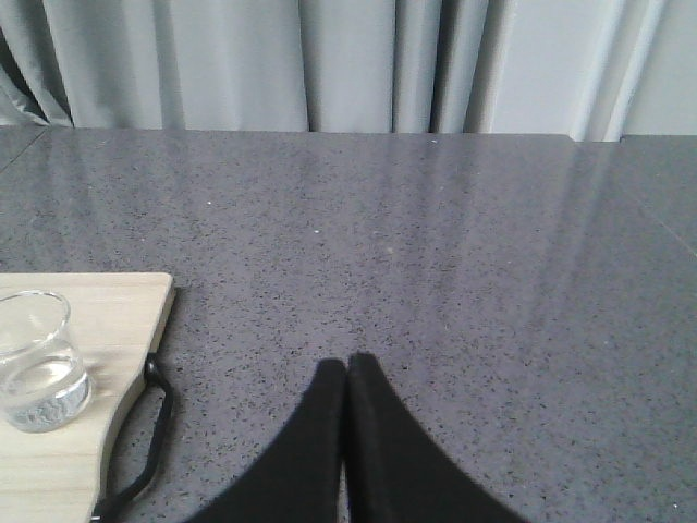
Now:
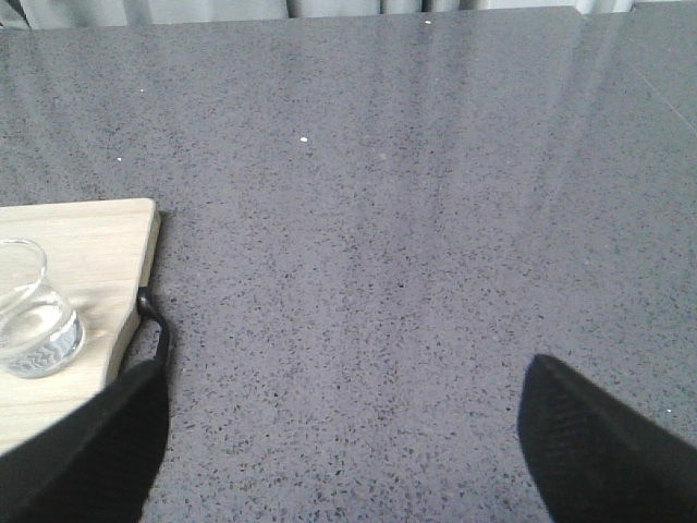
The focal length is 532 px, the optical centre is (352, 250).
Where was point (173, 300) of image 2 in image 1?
[179, 369]
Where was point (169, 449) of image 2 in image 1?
[161, 515]
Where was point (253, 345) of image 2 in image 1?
[254, 417]
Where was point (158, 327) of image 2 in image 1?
[162, 393]
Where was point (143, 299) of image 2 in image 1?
[151, 364]
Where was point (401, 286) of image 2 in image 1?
[404, 368]
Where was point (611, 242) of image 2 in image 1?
[610, 339]
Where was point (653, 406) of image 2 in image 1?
[660, 501]
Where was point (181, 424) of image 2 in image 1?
[175, 491]
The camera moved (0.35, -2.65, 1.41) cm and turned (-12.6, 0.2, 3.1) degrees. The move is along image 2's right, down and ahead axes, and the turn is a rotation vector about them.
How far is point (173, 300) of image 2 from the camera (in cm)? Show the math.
In image 1: (179, 369)
Lens distortion: small
Corrected for the turn = (179, 369) rotated by (12.6, -0.2, -3.1) degrees = (185, 259)
Disparity in y = 259 - 300 = -41 px
Pixels from centre = 259 - 250 = 9 px
Depth = (focal length * move down - pixels from centre * move ahead) / disparity = (532 * (-2.65) - 9 * 1.41) / (-41) = (-1409.8 - 12.69) / (-41) = -1422.49 / (-41) = 34.7 cm
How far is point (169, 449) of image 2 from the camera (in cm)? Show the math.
In image 1: (161, 515)
Lens distortion: small
Corrected for the turn = (161, 515) rotated by (12.6, -0.2, -3.1) degrees = (185, 391)
Disparity in y = 391 - 449 = -58 px
Pixels from centre = 391 - 250 = 141 px
Depth = (focal length * move down - pixels from centre * move ahead) / disparity = (532 * (-2.65) - 141 * 1.41) / (-58) = (-1409.8 - 198.81) / (-58) = -1608.61 / (-58) = 27.7 cm
